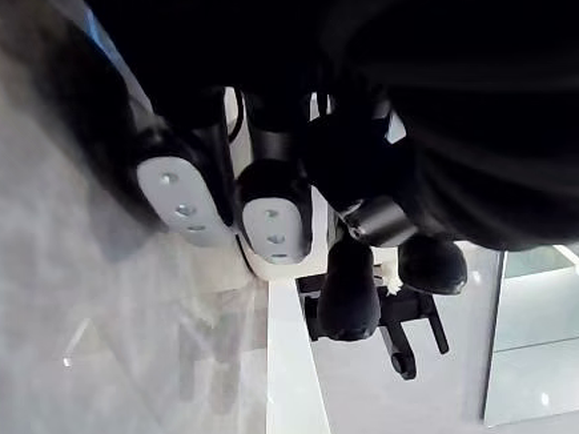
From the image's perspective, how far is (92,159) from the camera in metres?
0.09

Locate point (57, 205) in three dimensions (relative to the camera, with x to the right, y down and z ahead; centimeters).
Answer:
(-3.9, -0.1, 7.5)

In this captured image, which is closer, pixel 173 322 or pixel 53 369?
pixel 53 369

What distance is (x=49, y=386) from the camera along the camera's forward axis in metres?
0.07

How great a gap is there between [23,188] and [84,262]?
0.055 ft

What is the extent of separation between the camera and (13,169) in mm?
67

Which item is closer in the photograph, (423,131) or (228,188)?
(423,131)

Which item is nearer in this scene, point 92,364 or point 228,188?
point 92,364

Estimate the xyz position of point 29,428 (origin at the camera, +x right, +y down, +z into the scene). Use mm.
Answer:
(-37, 31, 61)

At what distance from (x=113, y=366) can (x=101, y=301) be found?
1.3 cm

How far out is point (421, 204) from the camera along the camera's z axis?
74 mm

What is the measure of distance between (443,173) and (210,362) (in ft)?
0.33

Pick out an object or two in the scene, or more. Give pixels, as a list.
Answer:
- black faucet [399, 317]

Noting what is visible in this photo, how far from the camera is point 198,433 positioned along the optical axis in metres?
0.11

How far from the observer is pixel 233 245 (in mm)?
171

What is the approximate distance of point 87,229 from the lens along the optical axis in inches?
3.21

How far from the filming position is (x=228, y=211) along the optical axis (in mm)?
108

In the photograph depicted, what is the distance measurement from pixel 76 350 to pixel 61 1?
6.4 centimetres
